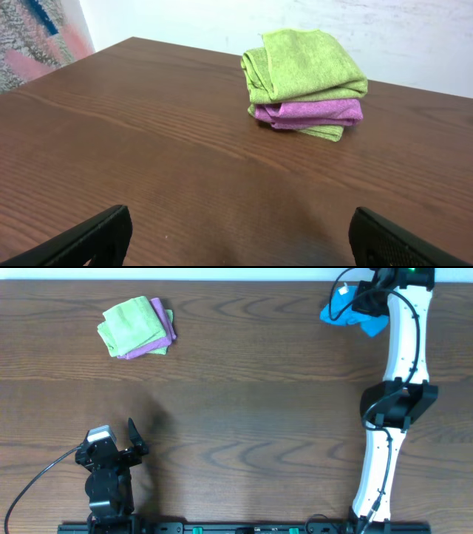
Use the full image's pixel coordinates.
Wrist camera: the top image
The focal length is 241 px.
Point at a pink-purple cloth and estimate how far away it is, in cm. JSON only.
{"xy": [318, 113], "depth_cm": 32.6}
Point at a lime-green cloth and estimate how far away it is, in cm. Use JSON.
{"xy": [307, 62], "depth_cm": 32.7}
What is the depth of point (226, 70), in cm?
55.3
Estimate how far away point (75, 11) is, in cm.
74.3
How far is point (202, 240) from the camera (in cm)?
24.1
